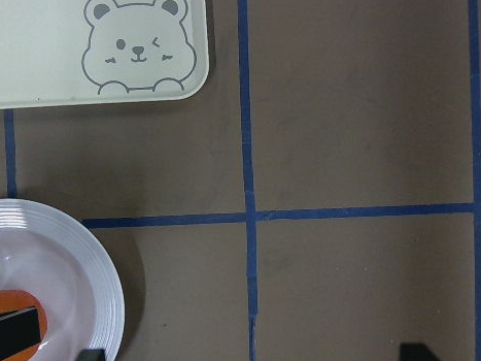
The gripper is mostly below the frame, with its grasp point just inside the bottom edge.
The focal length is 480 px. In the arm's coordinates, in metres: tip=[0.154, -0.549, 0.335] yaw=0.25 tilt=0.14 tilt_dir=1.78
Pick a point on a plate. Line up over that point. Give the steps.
Plate: pixel (104, 288)
Going straight down, the gripper lands at: (226, 248)
Gap right in the image ~ -0.121 m
Gap up in the image ~ -0.033 m
Image right, in the arm's axes = (cos(yaw), sin(yaw)) = (cos(0.25), sin(0.25)) = (0.969, 0.247)
Image up, in the arm's axes = (-sin(yaw), cos(yaw)) = (-0.247, 0.969)
Move = gap right * image right + gap up * image up = -0.121 * (0.969, 0.247) + (-0.033) * (-0.247, 0.969) = (-0.109, -0.062) m
Target = tip + move = (0.154, -0.549) + (-0.109, -0.062) = (0.045, -0.611) m
Distance to move = sqrt((-0.109)**2 + (-0.062)**2) = 0.125 m
Lined up before moving (within 0.02 m)? 0.125 >= 0.02, so no
